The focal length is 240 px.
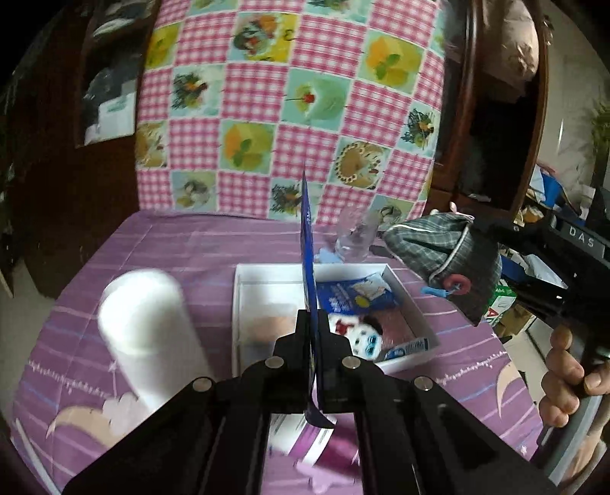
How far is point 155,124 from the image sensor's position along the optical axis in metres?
0.373

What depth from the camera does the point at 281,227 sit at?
546 mm

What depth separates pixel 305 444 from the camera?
5.96 inches

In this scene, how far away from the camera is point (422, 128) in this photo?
41.0cm

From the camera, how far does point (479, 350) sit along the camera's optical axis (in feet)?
1.000

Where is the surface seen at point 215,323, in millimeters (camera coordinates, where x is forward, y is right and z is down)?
(305, -135, 97)

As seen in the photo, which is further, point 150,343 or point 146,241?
point 146,241

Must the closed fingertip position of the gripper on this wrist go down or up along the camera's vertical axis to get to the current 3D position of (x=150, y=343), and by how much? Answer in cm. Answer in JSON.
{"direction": "down", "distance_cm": 2.9}

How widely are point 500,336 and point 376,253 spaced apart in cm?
116.7

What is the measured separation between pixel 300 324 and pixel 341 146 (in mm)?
434

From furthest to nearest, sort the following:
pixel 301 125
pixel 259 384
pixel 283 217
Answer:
pixel 283 217, pixel 301 125, pixel 259 384

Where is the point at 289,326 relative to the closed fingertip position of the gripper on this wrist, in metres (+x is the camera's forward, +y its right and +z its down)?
(0.137, -0.025, 0.049)

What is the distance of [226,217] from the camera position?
547 mm

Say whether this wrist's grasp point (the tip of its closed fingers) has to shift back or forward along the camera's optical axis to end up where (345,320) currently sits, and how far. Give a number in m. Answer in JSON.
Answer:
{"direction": "forward", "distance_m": 0.155}

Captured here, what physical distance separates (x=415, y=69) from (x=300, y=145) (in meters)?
0.296

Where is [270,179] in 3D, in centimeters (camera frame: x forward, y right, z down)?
(49.7, -8.9, -17.0)

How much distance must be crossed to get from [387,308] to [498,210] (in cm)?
63.2

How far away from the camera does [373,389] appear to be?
64mm

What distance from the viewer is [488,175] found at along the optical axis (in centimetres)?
51.3

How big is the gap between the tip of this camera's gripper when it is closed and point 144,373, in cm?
14.2

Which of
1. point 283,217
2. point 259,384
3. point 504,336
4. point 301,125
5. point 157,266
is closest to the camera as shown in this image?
point 259,384

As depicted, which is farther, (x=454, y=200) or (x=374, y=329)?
(x=454, y=200)

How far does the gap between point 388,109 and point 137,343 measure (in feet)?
1.708

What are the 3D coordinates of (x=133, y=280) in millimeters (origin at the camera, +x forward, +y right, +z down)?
(161, -155, 22)

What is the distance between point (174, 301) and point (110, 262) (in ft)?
1.193

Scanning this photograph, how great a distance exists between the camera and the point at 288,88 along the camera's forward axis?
0.359 metres

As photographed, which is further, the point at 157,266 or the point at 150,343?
the point at 157,266
